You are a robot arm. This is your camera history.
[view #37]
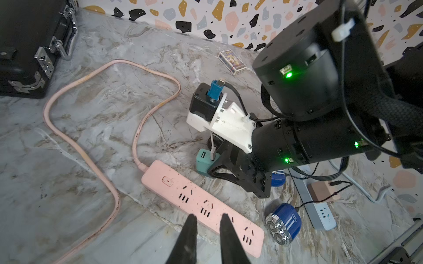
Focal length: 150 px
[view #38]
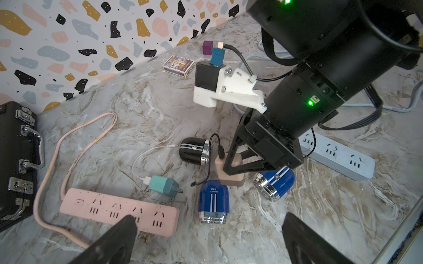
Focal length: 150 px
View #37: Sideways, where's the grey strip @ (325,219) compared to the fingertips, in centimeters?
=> 25.4 centimetres to the right
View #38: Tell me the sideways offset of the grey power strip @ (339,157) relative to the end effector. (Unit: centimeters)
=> 25.4 centimetres to the right
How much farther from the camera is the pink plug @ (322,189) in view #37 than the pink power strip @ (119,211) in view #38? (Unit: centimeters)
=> 4.8 centimetres
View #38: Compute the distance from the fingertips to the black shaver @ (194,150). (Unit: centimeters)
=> about 21.9 centimetres
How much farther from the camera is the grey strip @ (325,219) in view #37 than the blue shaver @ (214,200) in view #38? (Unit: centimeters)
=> 6.0 centimetres
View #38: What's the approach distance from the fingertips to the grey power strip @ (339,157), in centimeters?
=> about 17.8 centimetres
